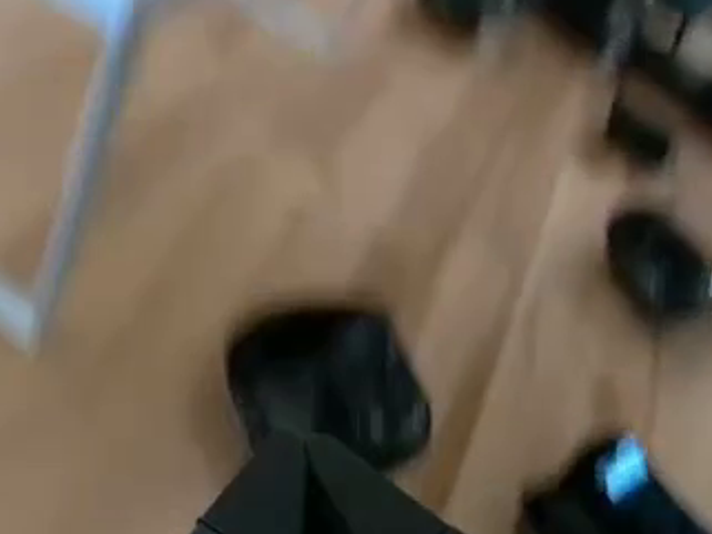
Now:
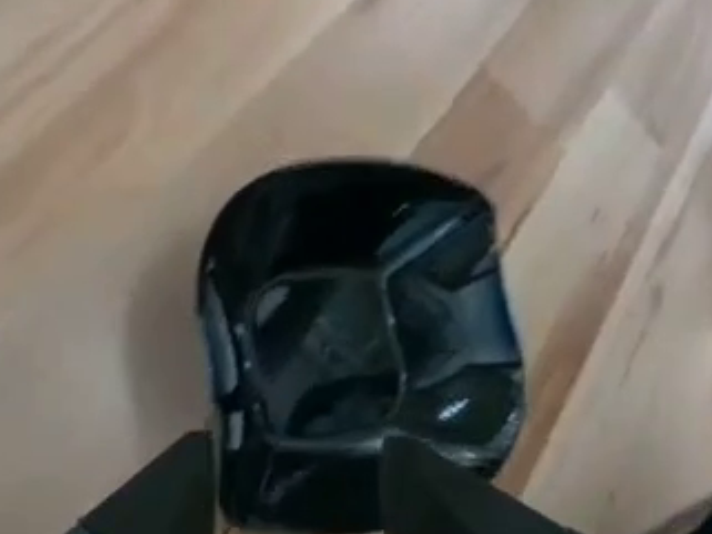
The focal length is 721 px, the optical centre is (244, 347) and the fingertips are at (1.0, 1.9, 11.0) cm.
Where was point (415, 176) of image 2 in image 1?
[345, 310]
